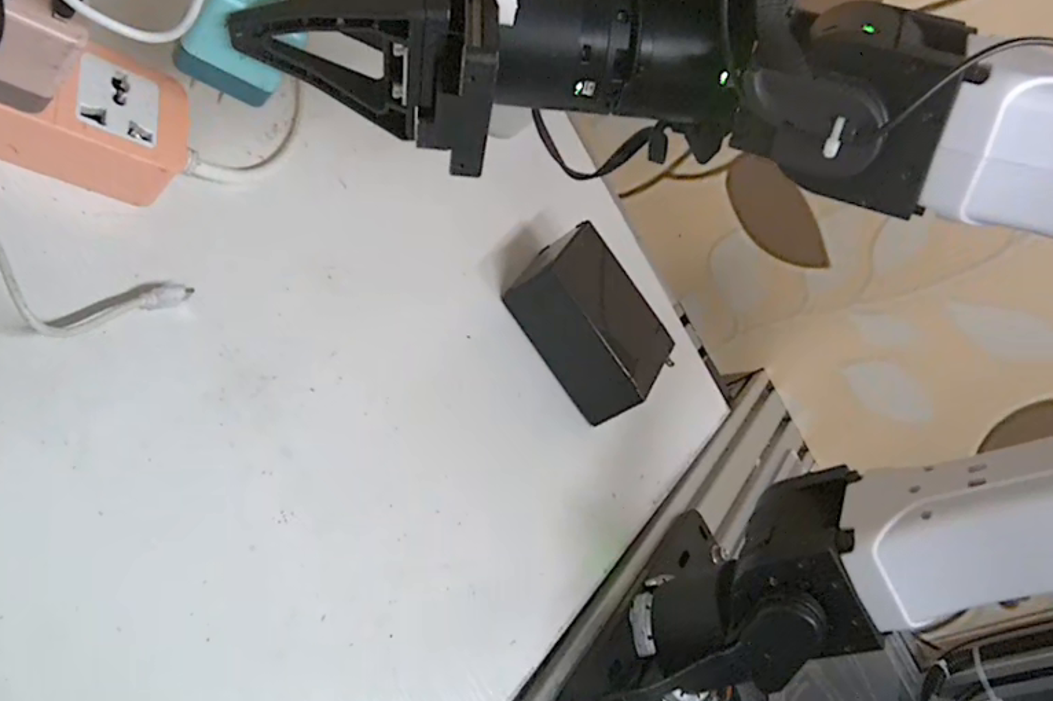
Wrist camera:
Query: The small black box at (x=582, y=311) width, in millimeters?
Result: Approx. 104mm
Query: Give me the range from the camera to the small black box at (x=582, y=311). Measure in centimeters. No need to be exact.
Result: Approx. 56cm
